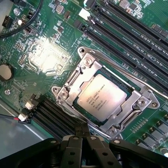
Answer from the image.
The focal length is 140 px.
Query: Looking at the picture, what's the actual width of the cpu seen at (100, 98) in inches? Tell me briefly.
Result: Around 1.5 inches, I'd say.
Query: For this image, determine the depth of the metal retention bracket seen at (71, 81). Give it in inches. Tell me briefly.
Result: 6.0 inches from the camera.
